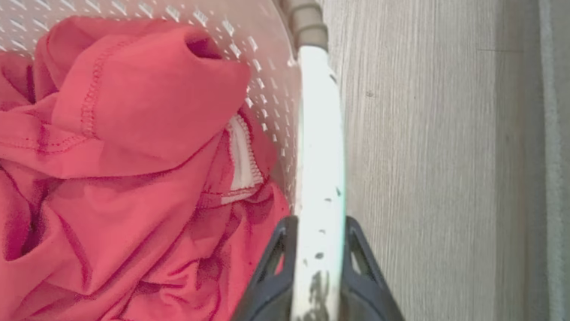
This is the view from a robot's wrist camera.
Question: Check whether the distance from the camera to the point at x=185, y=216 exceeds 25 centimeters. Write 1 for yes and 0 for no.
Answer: 0

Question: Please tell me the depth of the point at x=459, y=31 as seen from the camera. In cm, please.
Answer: 35.2 centimeters or so.

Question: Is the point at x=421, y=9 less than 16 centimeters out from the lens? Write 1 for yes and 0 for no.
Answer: 0

